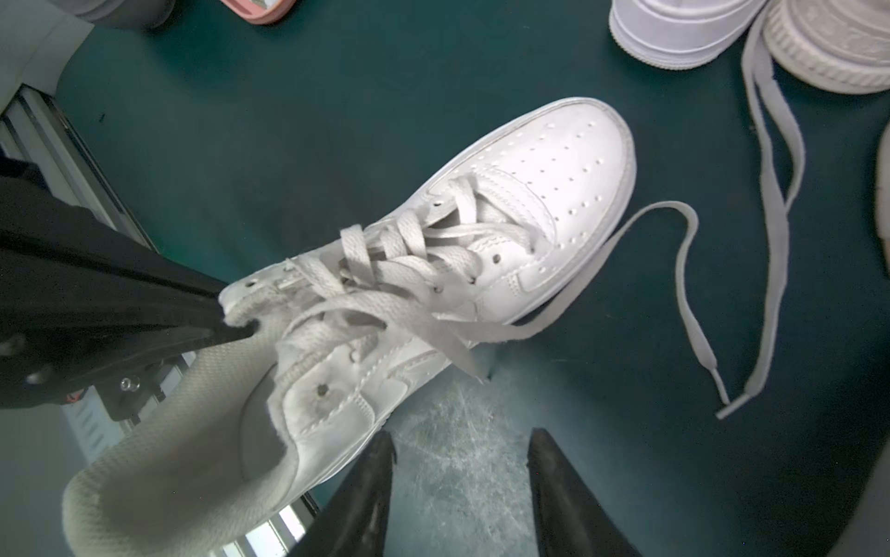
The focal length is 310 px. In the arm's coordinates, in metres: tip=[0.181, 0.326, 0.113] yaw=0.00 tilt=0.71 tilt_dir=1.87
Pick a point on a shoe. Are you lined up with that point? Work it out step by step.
Shoe: at (672, 33)
Spot straight below the gripper: (491, 399)
Gap right in the image ≈ 0.106 m
Gap up in the image ≈ 0.183 m
Image right, in the arm's axes = (cos(yaw), sin(yaw)) = (cos(0.00), sin(0.00)) = (1.000, 0.000)
Image up, in the arm's axes = (-sin(yaw), cos(yaw)) = (0.000, 1.000)
Move = gap right × image right + gap up × image up = 0.106 × (1.000, 0.000) + 0.183 × (0.000, 1.000) = (0.106, 0.183) m
New position = tip + move = (0.181, 0.326) + (0.106, 0.183) = (0.287, 0.509) m
Distance to move = √(0.106² + 0.183²) = 0.211 m
Lined up (within 0.02 m)? 0.211 ≥ 0.02, so no
